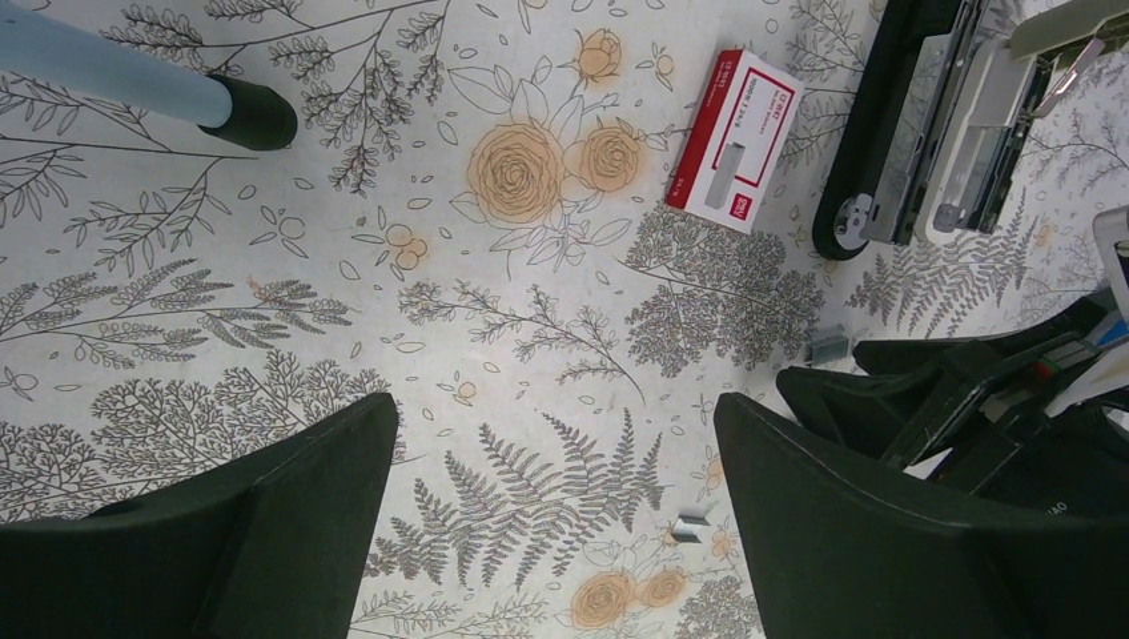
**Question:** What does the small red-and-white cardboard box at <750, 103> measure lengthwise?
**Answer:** approximately 66 millimeters

